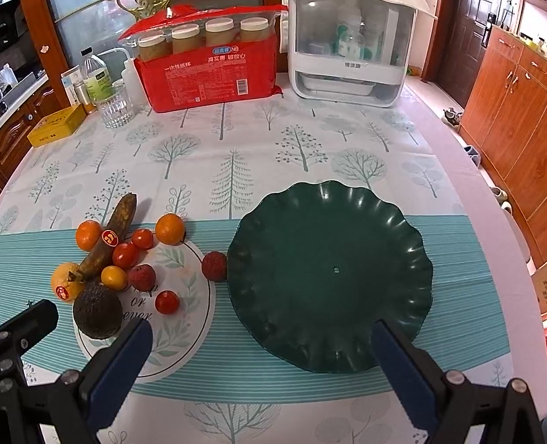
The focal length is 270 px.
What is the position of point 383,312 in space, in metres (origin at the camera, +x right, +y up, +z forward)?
(0.124, -0.098, 0.267)

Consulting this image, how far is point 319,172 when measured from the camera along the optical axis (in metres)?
0.413

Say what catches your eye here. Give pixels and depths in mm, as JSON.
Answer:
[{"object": "empty dark green scalloped plate", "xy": [330, 276], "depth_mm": 300}, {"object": "dark avocado", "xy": [97, 311], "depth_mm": 225}, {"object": "browned banana", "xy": [110, 236], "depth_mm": 307}]

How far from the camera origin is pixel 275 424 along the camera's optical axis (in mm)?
209

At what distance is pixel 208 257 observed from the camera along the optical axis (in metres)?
0.295

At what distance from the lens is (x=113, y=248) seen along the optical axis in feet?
1.001

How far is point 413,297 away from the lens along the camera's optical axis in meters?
0.266

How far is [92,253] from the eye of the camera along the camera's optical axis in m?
0.284

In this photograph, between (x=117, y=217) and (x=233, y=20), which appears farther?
(x=233, y=20)

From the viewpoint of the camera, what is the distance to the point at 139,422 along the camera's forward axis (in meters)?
0.200

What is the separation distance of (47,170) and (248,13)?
565 mm

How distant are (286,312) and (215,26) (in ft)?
1.675

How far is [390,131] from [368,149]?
0.096 m

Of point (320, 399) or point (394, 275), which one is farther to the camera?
point (394, 275)

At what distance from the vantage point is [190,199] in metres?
0.382

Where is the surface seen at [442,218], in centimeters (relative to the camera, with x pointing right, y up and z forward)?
(26.5, 1.0, 35.9)

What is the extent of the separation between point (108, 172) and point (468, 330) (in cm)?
63.5
